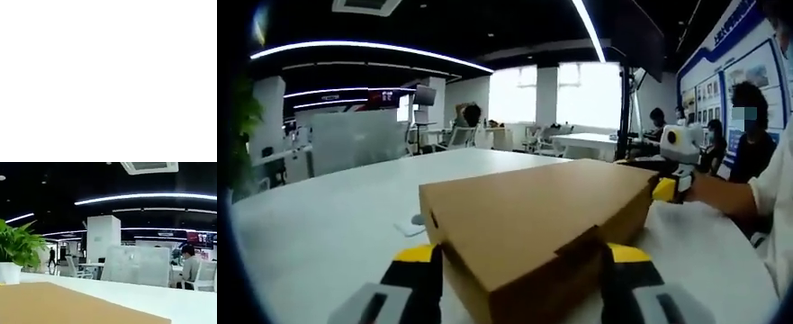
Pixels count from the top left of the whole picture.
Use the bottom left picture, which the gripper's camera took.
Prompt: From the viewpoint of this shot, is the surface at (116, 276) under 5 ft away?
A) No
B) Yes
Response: B

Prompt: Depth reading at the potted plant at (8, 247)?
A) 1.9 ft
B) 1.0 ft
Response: A

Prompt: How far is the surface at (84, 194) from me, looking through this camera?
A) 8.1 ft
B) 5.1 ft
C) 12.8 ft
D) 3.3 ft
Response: C

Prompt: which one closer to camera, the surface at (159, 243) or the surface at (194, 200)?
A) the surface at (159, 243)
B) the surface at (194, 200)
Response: B

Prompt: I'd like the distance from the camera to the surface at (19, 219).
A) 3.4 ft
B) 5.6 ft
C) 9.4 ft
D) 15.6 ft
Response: D

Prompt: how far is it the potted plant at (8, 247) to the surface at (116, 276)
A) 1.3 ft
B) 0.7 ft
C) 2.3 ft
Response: C

